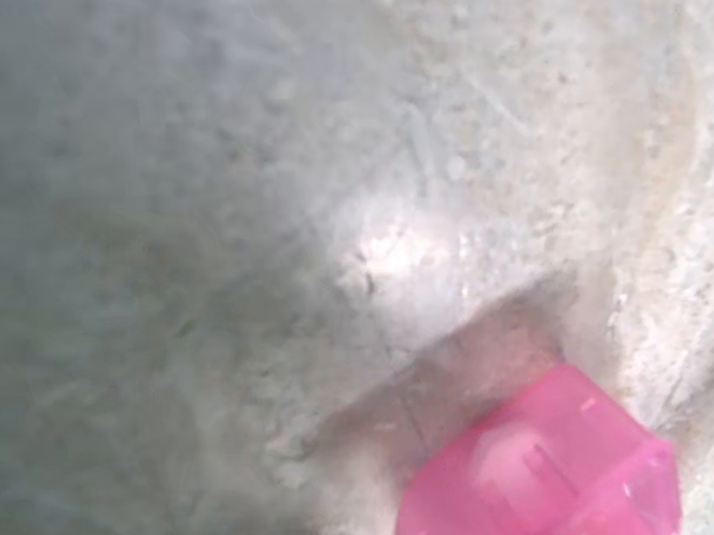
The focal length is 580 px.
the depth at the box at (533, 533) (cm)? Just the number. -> 7.9
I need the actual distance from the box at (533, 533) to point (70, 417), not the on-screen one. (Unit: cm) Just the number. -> 5.9
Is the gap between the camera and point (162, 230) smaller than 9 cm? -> yes
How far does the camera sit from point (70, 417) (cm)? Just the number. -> 6.8
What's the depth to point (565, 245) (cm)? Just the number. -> 8.1
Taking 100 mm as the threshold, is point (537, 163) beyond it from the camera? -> no
